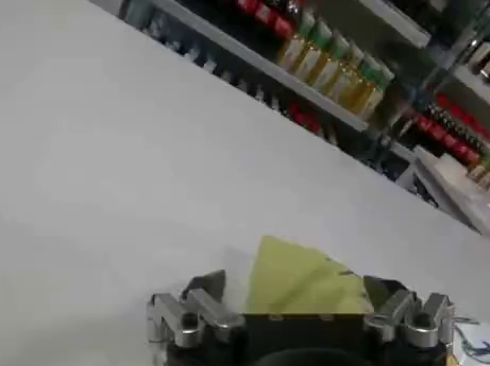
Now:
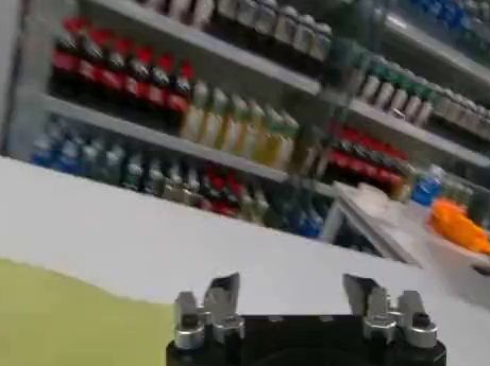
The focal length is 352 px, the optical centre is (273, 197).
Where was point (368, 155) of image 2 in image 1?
[452, 125]
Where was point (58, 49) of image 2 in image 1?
out of view
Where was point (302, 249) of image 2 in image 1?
[411, 203]
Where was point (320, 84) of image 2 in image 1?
[429, 38]
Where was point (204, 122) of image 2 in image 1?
[303, 53]
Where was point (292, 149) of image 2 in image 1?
[380, 101]
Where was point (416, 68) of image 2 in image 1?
out of view
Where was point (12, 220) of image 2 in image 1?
[199, 113]
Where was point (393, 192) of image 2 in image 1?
[469, 168]
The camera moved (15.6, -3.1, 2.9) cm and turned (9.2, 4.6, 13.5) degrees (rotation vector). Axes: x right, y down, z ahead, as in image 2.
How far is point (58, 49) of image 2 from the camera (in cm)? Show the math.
In image 1: out of view, so can't triangulate
Depth by eye ≈ 108.2 cm
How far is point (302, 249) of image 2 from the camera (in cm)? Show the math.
In image 1: (411, 203)
Lens distortion: small
Corrected for the turn = (411, 203) rotated by (-9.2, -4.6, -13.5) degrees = (385, 230)
Disparity in x = 385 - 302 = 83 px
Pixels from centre = 385 - 273 = 112 px
Depth = (focal length × move right - pixels from centre × move ahead) / disparity = (352 × 15.6 - 112 × 2.9) / 83 = (5491.2 - 324.8) / 83 = 5166.4 / 83 = 62.2 cm
